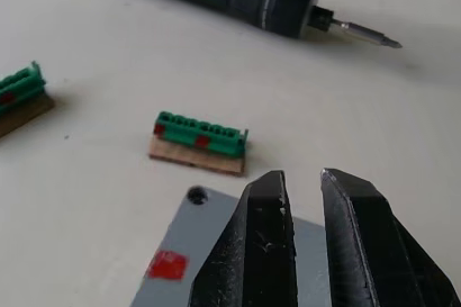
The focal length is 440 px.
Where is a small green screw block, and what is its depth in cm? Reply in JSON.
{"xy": [218, 138], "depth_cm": 22.9}
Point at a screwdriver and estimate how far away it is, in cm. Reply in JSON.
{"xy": [270, 0], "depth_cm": 29.8}
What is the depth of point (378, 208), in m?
0.076
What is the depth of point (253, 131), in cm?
25.7
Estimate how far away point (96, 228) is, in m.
0.203
